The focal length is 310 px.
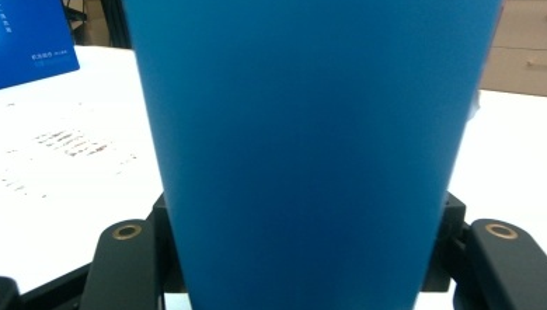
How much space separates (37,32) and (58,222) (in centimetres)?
35.6

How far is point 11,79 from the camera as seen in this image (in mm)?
375

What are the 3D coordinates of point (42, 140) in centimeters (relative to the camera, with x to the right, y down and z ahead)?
(-18.8, -1.1, 24.3)

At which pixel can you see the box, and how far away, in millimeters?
[18,38], 372 millimeters

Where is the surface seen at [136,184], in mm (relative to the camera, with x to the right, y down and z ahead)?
(-85, 18, 187)

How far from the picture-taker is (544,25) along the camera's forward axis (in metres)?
1.341

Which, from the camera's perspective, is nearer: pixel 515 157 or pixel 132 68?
pixel 515 157

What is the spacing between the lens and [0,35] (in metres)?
0.355

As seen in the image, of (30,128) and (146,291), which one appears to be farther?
(30,128)

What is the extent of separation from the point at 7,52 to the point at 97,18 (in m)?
2.341

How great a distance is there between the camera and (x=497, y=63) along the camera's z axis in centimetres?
146.1

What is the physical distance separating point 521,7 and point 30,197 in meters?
1.824

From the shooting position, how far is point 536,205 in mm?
164

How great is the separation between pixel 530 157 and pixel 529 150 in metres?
0.010

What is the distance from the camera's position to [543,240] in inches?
5.59

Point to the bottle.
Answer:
[307, 131]

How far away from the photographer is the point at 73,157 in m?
0.217

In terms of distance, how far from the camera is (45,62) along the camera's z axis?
0.404 metres

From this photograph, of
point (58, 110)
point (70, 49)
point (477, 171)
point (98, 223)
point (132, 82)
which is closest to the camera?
point (98, 223)
